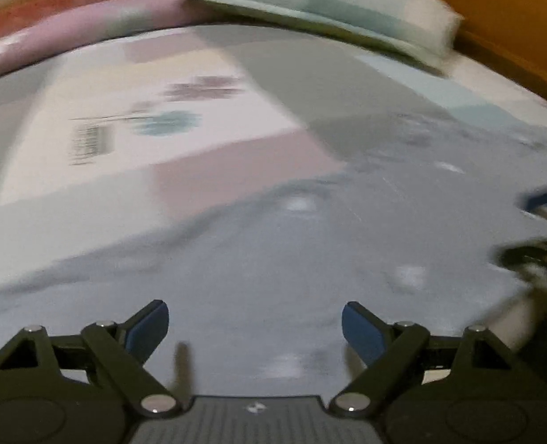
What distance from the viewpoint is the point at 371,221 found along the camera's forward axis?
248mm

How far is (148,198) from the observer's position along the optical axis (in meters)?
0.265

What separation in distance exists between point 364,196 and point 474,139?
0.738 feet

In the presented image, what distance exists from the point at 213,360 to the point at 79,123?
36.5 centimetres

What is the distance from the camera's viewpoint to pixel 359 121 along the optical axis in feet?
1.240

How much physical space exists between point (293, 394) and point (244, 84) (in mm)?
419

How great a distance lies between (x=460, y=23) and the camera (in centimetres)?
77.2

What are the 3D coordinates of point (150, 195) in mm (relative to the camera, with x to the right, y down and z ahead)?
(-105, -23, 269)

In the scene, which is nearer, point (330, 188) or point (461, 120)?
point (330, 188)

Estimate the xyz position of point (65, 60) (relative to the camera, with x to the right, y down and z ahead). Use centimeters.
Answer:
(-49.9, -39.9, 61.7)

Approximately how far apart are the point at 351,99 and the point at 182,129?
231mm

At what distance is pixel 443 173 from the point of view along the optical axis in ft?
0.994

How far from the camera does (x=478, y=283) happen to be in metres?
0.209

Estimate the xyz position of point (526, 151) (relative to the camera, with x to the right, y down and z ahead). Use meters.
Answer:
(0.353, -0.099, 0.352)

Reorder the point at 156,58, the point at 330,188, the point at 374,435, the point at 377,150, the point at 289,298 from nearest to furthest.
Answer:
the point at 374,435 < the point at 289,298 < the point at 330,188 < the point at 377,150 < the point at 156,58

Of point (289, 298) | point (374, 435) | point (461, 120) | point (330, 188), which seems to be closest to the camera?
point (374, 435)

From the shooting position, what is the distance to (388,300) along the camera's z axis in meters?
0.199

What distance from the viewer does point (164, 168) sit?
0.297 m

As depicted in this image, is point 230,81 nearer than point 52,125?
No

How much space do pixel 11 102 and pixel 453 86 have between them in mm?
844

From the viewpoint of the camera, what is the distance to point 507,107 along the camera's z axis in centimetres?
49.1

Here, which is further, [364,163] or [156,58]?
[156,58]

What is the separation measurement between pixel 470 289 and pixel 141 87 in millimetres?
497
